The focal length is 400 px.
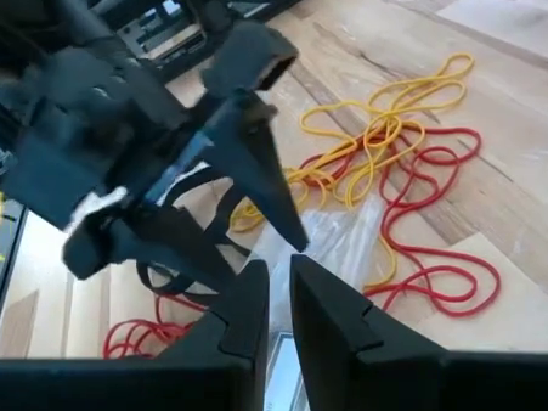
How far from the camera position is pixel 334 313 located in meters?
0.073

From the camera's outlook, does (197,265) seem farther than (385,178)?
No

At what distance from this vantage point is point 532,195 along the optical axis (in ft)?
0.804

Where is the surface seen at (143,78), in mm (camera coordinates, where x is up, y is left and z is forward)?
(69, 71, 209)

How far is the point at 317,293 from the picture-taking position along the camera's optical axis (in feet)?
0.268

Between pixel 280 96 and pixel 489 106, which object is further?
pixel 280 96

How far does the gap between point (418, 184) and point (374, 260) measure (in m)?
0.067

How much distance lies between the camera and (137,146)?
0.194 metres

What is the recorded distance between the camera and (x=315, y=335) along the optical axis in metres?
0.084

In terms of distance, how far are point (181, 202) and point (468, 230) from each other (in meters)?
0.246

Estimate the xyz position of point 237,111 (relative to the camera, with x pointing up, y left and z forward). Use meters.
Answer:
(0.044, 0.017, 0.183)

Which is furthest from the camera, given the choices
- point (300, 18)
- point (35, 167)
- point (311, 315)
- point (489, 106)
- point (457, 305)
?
point (300, 18)

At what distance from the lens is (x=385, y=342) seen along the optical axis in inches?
2.47

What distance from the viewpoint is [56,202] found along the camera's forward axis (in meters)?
0.167

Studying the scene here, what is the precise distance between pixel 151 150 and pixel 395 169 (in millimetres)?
183

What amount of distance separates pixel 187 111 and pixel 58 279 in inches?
10.67

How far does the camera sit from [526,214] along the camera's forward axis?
23.8 cm

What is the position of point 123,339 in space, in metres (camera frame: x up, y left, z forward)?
(-0.103, 0.116, 0.294)

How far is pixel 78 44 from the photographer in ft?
0.660

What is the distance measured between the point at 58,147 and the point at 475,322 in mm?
217

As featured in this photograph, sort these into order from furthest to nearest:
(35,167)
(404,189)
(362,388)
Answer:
1. (404,189)
2. (35,167)
3. (362,388)

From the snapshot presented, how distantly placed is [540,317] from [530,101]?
0.165m

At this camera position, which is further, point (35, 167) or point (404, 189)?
point (404, 189)
